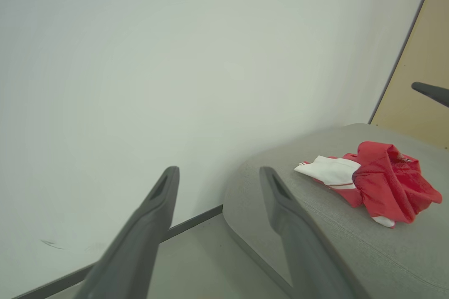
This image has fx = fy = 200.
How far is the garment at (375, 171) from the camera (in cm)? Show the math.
Physical size ≈ 14.5 cm
Opposite edges: (354, 206), (392, 145)
Apparent size = sqrt((392 - 354)^2 + (206 - 145)^2) = 72 px
Depth = focal length * physical size / apparent size = 200 * 14.5 / 72 = 40.3 cm
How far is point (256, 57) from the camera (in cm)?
60.8
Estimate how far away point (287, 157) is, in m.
0.597
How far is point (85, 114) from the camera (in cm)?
38.8
